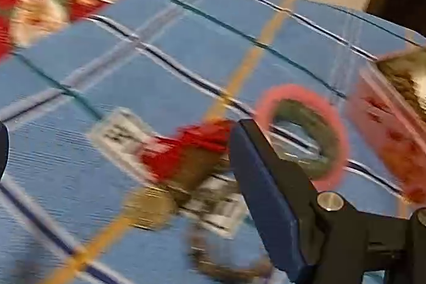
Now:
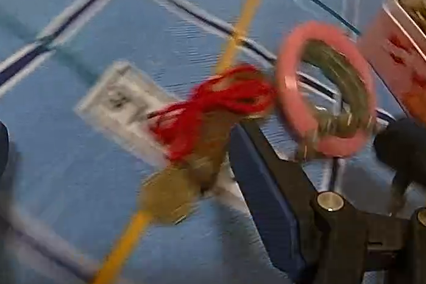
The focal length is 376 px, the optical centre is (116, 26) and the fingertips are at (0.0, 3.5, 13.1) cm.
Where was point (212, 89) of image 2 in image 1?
[195, 133]
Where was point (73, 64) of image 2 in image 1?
[85, 107]
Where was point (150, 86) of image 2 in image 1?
[146, 128]
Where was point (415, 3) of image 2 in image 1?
[400, 69]
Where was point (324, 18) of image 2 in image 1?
[307, 84]
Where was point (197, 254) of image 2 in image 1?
[167, 254]
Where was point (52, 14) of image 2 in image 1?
[74, 68]
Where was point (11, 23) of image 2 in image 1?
[40, 72]
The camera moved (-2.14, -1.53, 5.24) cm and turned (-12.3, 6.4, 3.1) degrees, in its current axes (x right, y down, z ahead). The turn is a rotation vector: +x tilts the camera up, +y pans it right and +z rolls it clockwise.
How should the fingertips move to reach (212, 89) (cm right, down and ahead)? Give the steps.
Same point in image 1: (195, 133)
Lens distortion: small
Corrected for the turn = (195, 133) rotated by (12.3, -6.4, -3.1) degrees = (153, 45)
Disparity in x = 153 − 212 = -59 px
Pixels from centre = 153 − 116 = 37 px
Depth = (focal length × move right − pixels from centre × move ahead) ÷ disparity = (376 × (-2.14) − 37 × 5.24) ÷ (-59) = (-804.64 − 193.88) ÷ (-59) = -998.52 ÷ (-59) = 16.9 cm
Right of the camera ≈ 4.4 cm
Down from the camera ≈ 3.0 cm
From the fingertips = (right, down, depth) − fingertips = (4.4, 3.0, 16.9) − (0.0, 3.5, 13.1) = (4.4, -0.5, 3.8) cm
Is that point where the fingertips would close? no
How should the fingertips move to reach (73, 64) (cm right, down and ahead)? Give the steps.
Same point in image 1: (85, 107)
Lens distortion: small
Corrected for the turn = (85, 107) rotated by (12.3, -6.4, -3.1) degrees = (45, 28)
Disparity in y = 28 − 64 = -36 px
Pixels from centre = 28 − 26 = 2 px
Depth = (focal length × move down − pixels from centre × move ahead) ÷ disparity = (376 × (-1.53) − 2 × 5.24) ÷ (-36) = (-575.28 − 10.48) ÷ (-36) = -585.76 ÷ (-36) = 16.3 cm
Right of the camera = (x − centre x) × depth ÷ focal length = (73 − 116) × 16.3 ÷ 376 = -1.9 cm
Down from the camera = (y − centre y) × depth ÷ focal length = (64 − 26) × 16.3 ÷ 376 = 1.6 cm
From the fingertips = (right, down, depth) − fingertips = (-1.9, 1.6, 16.3) − (0.0, 3.5, 13.1) = (-1.9, -1.9, 3.2) cm
Is that point where the fingertips would close? no
